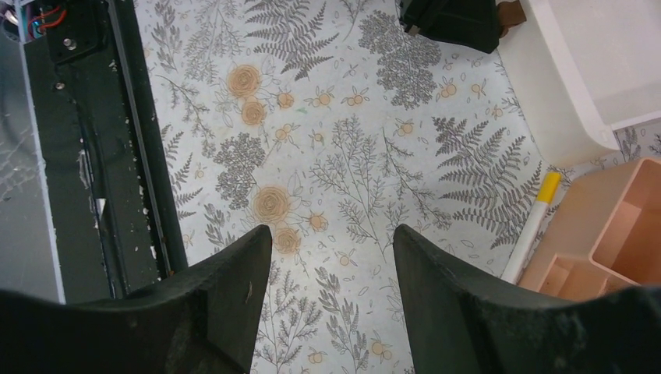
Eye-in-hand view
**Question:** left or right of the gripper, the peach file organizer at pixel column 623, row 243?
**Answer:** right

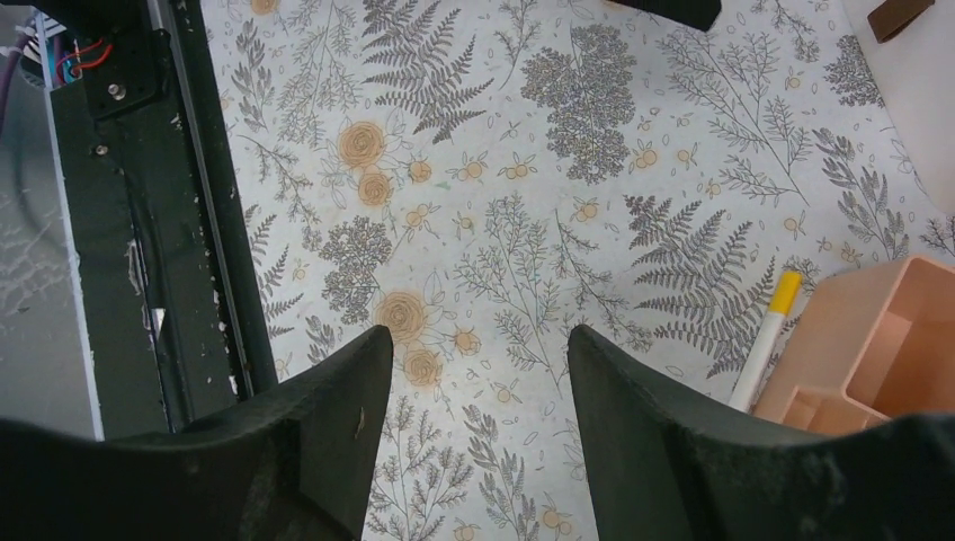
**Question:** left or right of the gripper, the yellow-capped marker at pixel column 791, row 281?
**Answer:** right

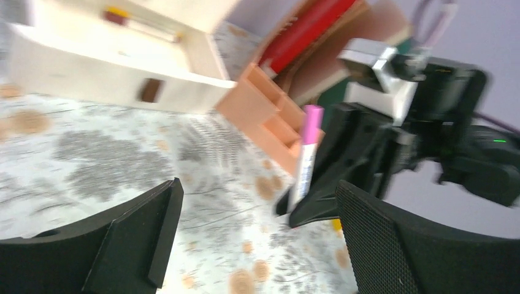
**Question:** left or right of the gripper, the yellow block at pixel column 121, row 11?
**Answer:** left

